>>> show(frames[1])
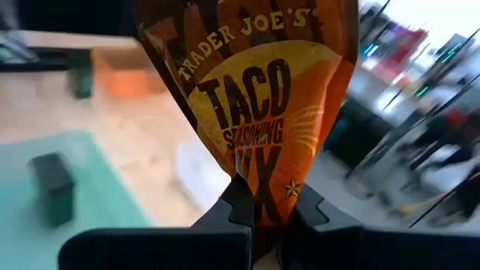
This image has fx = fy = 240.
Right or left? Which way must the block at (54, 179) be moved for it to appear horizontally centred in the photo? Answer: right
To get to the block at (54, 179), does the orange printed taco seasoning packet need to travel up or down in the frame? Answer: down
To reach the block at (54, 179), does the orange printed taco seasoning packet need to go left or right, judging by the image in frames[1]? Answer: left
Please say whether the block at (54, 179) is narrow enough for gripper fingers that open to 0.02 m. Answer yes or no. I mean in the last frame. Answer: no
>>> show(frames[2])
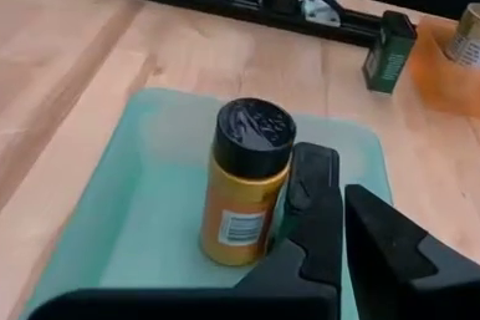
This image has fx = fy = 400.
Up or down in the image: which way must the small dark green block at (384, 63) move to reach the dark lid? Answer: down
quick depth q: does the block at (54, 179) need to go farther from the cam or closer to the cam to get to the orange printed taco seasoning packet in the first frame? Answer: closer
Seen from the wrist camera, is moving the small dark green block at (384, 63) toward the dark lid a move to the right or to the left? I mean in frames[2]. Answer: left
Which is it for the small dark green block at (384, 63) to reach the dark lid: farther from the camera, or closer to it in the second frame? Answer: closer
